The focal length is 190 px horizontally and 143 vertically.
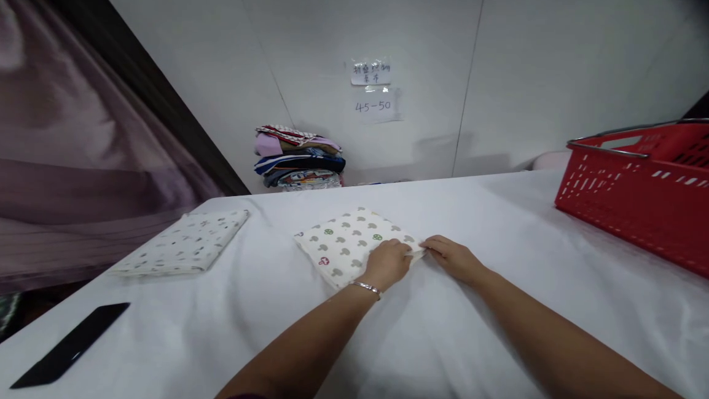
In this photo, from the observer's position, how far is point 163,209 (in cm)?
129.7

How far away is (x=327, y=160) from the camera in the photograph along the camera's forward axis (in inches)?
40.19

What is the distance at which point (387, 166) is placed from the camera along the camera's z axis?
1.395m

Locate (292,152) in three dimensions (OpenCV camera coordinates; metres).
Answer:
(-0.306, -0.308, 0.977)

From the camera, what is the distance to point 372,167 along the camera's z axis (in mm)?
1389

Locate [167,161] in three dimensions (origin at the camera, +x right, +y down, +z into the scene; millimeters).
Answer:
(-1161, -306, 1263)

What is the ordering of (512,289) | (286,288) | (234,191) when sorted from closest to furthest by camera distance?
(512,289) → (286,288) → (234,191)

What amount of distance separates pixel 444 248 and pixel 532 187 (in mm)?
600

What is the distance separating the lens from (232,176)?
164.5 cm

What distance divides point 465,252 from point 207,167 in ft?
5.836

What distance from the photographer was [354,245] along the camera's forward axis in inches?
18.11

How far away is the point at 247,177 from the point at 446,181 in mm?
1223

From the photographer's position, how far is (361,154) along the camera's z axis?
1.326 m

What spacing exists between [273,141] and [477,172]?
1.381 meters

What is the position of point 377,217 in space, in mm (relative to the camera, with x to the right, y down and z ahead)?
(67, 68, 541)

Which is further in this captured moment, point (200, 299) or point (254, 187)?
point (254, 187)

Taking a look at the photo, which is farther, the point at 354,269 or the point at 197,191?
the point at 197,191

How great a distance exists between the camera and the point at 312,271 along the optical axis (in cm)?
44.8

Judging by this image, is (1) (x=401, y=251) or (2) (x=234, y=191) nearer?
(1) (x=401, y=251)

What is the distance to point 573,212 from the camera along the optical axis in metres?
0.486

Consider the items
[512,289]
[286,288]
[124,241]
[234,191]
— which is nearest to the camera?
[512,289]

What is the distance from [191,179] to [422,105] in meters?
1.643

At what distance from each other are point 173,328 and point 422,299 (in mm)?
503
